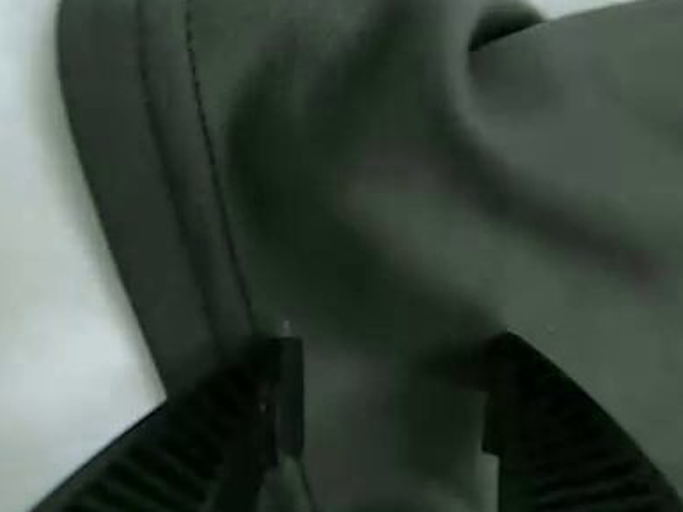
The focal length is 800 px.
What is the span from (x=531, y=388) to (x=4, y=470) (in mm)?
99

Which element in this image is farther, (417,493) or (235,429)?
(417,493)

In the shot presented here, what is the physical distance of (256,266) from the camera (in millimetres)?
134

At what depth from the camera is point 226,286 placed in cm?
13.3

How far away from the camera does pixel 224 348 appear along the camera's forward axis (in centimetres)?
13.7

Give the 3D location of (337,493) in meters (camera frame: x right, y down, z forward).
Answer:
(-0.001, 0.044, 0.149)

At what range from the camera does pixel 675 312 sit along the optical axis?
140 millimetres

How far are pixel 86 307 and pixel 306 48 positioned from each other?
0.193ft

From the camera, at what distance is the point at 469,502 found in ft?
0.489

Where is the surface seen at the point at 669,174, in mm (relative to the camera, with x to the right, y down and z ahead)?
(54, -13, 133)

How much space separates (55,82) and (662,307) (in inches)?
4.28

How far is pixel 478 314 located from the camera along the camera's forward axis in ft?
0.439

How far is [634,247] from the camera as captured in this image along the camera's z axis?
5.29 inches

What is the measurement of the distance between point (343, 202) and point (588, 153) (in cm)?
4.0

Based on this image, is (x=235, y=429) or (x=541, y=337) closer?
(x=235, y=429)

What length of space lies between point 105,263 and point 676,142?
0.098 meters

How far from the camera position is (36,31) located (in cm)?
12.6

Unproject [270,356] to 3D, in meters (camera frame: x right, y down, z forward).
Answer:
(-0.011, 0.016, 0.126)

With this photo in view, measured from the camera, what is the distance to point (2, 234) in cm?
13.6

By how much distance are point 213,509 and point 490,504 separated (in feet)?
0.232
